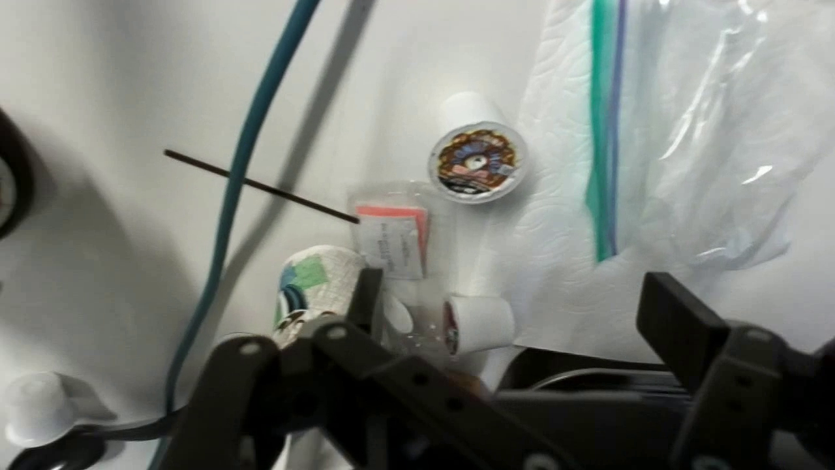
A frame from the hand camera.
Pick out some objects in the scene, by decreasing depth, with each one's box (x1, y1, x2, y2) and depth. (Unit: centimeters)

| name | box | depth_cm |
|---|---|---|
| white coffee pod | [4, 372, 77, 448] | 40.9 |
| white paper towel | [456, 0, 704, 361] | 34.0 |
| clear plastic packet | [349, 181, 455, 365] | 31.6 |
| black round object | [0, 110, 34, 238] | 27.6 |
| clear plastic packet | [592, 0, 835, 272] | 27.5 |

